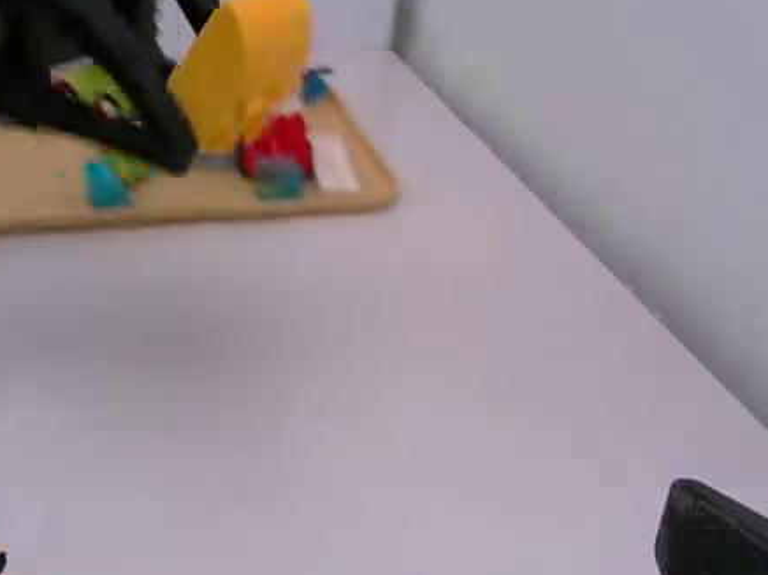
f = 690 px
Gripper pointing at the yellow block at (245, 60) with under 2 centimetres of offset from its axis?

No.

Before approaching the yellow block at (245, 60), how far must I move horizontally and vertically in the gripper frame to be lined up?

Left by 2.2 centimetres / up by 4.1 centimetres.

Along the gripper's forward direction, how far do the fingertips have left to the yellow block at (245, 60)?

12.9 centimetres.

